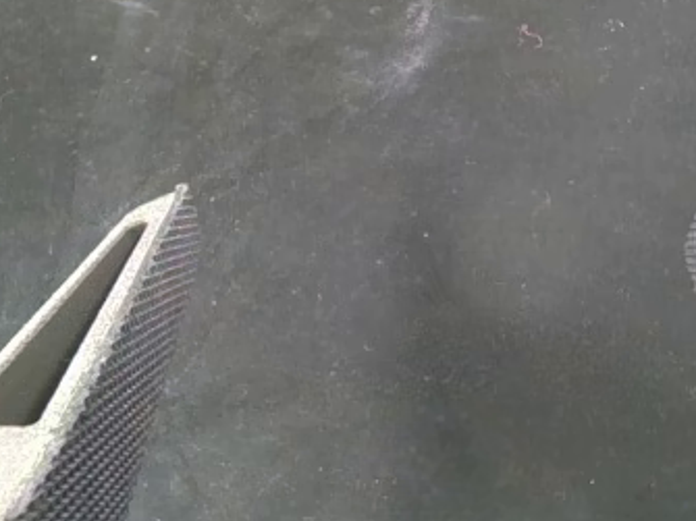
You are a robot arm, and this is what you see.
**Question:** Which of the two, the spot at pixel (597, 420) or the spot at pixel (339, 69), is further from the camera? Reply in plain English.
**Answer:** The spot at pixel (339, 69) is more distant.

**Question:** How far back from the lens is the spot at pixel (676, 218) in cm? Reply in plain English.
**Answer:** Depth: 21.1cm.

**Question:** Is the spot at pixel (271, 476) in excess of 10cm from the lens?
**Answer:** Yes.

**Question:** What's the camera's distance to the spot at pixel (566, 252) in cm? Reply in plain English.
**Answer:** It's about 20.8cm away.

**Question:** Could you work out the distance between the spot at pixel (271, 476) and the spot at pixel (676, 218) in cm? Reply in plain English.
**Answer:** My estimate is 14.8cm.

